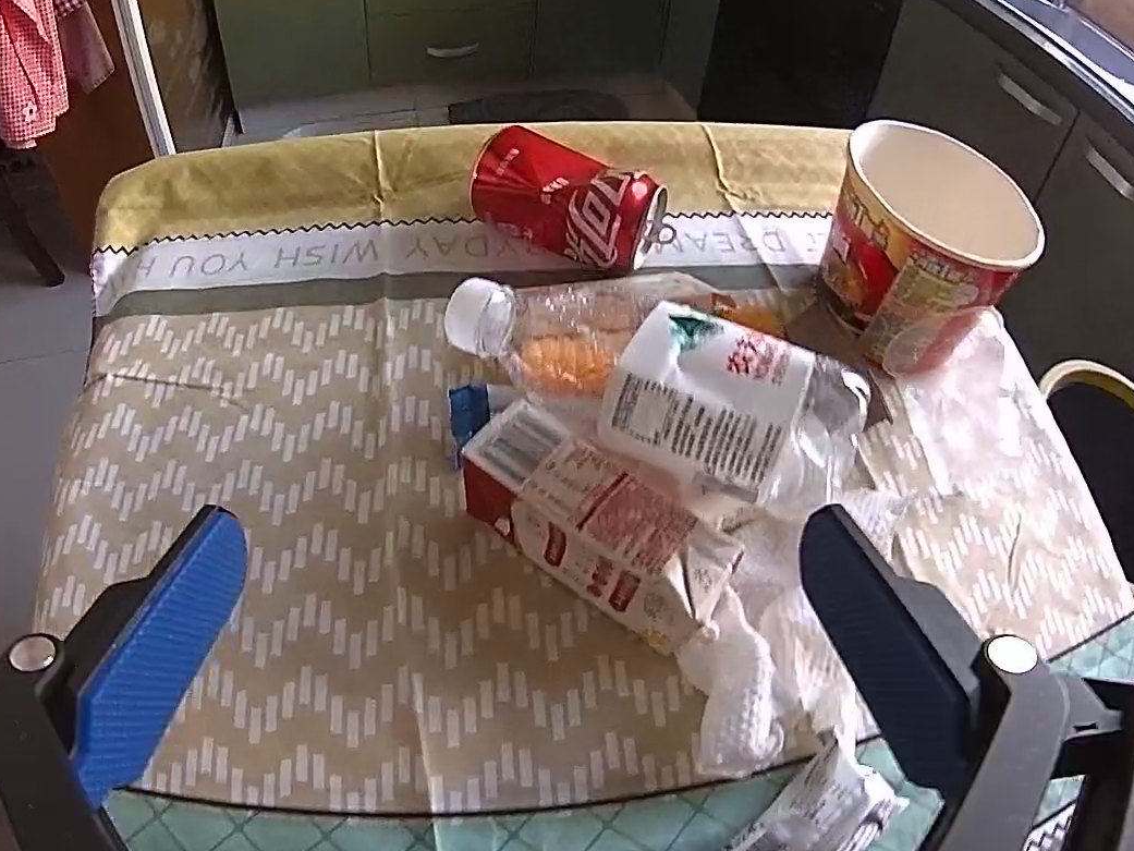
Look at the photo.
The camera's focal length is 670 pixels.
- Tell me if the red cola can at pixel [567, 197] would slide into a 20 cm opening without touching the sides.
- yes
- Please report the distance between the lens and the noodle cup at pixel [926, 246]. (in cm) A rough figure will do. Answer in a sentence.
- In this image, the depth of the noodle cup at pixel [926, 246] is roughly 29 cm.
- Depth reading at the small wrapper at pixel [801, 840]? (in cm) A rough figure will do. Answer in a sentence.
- From where the picture was taken, the small wrapper at pixel [801, 840] is about 18 cm away.
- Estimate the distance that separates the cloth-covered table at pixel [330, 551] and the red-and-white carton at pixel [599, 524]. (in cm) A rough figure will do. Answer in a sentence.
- The estimated distance from the red-and-white carton at pixel [599, 524] to the cloth-covered table at pixel [330, 551] is 13 cm.
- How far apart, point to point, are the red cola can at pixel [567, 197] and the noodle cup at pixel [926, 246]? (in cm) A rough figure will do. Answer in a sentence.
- The actual distance between the red cola can at pixel [567, 197] and the noodle cup at pixel [926, 246] is close to 20 cm.
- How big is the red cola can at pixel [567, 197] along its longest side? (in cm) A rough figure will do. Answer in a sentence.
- The longest measurement of the red cola can at pixel [567, 197] is around 11 cm.
